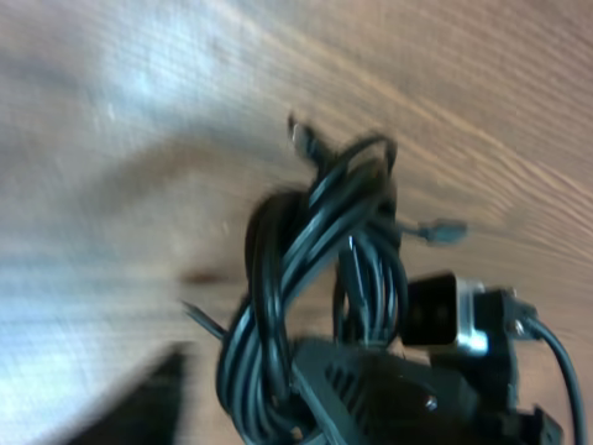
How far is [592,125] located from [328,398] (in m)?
0.430

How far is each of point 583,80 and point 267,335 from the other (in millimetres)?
423

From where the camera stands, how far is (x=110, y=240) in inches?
9.23

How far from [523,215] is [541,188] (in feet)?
0.109

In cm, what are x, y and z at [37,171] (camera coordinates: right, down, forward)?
(-13.8, -2.7, 20.7)

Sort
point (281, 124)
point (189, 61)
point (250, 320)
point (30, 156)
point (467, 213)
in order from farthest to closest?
point (467, 213)
point (281, 124)
point (189, 61)
point (30, 156)
point (250, 320)

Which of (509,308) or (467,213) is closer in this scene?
(509,308)

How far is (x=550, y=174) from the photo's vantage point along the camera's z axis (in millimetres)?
412

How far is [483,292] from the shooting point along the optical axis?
21.8cm

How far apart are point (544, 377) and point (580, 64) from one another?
0.386 m

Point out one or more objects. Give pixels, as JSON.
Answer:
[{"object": "cables", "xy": [298, 272]}]

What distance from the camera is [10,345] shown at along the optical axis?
225mm

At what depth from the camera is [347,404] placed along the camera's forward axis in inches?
6.11

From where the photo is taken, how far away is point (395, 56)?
0.288 m

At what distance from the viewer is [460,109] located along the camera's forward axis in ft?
1.087

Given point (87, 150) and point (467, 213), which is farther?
point (467, 213)

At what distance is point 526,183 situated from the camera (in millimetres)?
399

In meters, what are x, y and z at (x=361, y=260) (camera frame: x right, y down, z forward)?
(0.031, 0.018, 0.192)
